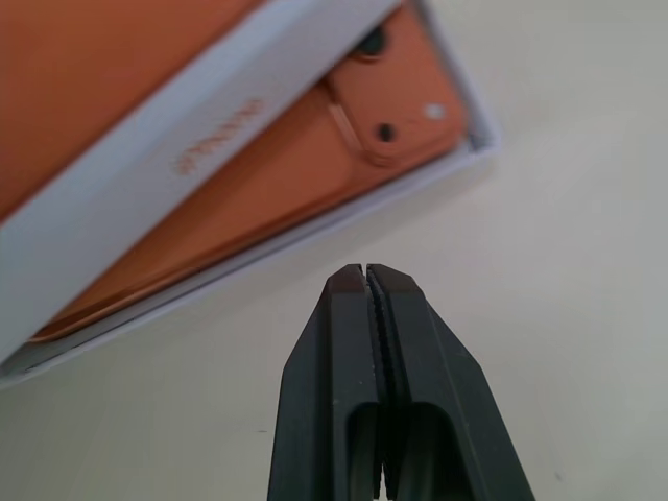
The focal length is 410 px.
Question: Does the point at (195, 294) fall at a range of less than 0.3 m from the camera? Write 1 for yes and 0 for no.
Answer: 1

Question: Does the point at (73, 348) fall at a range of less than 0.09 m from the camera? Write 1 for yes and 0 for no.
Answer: 0

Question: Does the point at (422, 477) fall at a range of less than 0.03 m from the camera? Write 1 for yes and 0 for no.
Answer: 0

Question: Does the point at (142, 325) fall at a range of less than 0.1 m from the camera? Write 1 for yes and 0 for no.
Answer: 0

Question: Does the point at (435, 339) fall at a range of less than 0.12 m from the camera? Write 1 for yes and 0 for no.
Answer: 1

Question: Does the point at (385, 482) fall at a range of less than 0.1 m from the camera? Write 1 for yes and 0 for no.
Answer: 1

